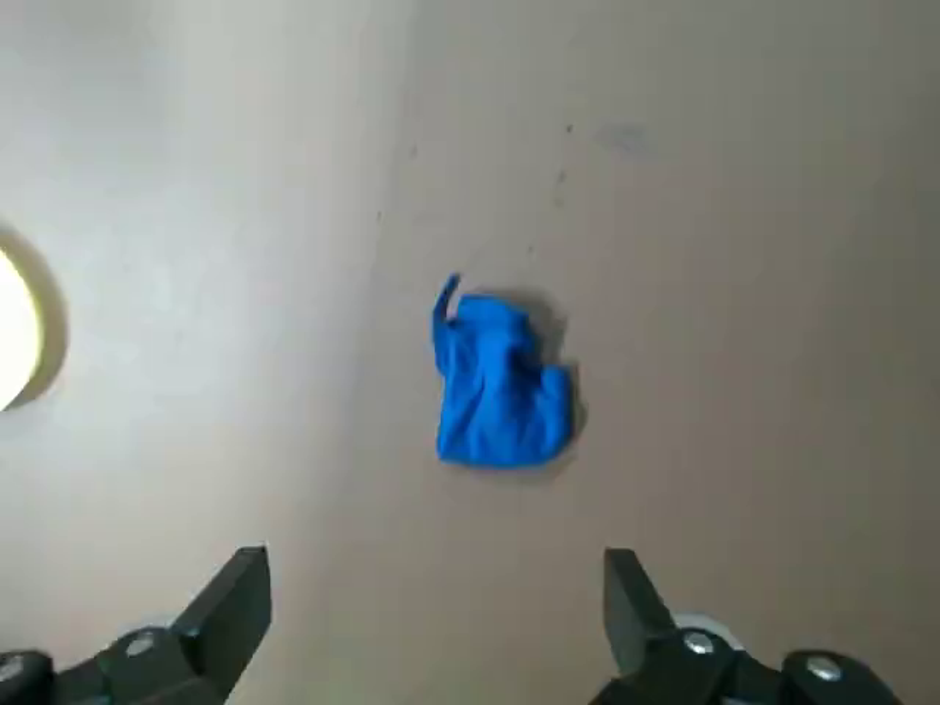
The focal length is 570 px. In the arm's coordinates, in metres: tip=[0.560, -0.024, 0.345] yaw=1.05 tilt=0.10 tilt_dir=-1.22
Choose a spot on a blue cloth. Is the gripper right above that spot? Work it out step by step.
Blue cloth: at (507, 404)
Where the gripper would land: (487, 349)
Gap right in the picture ≈ 0.017 m
Gap up in the picture ≈ -0.047 m
Picture right, in the arm's axes = (cos(yaw), sin(yaw)) = (cos(1.05), sin(1.05)) = (0.498, 0.867)
Picture up, in the arm's axes = (-sin(yaw), cos(yaw)) = (-0.867, 0.498)
Move = gap right × picture right + gap up × picture up = 0.017 × (0.498, 0.867) + (-0.047) × (-0.867, 0.498) = (0.049, -0.009) m
Goal = tip + move = (0.560, -0.024) + (0.049, -0.009) = (0.609, -0.033) m
Length of the move = √(0.049² + (-0.009)²) = 0.050 m
Lined up (within 0.02 m)? 0.050 ≥ 0.02, so no
